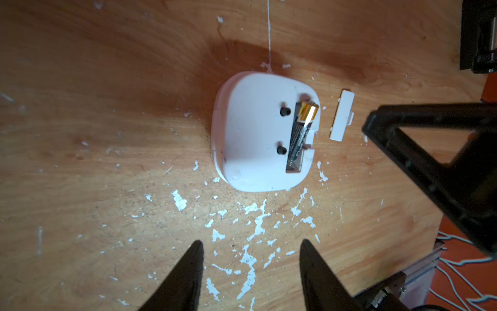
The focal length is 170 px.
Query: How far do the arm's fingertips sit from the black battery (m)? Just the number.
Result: 0.090
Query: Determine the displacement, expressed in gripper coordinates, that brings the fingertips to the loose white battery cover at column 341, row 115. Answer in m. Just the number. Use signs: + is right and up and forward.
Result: [0.111, 0.026, 0.148]
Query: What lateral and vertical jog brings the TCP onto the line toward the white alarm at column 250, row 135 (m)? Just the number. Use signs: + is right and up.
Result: [-0.001, 0.039]
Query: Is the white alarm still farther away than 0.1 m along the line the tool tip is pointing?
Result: No
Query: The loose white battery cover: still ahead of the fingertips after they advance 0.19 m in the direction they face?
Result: No
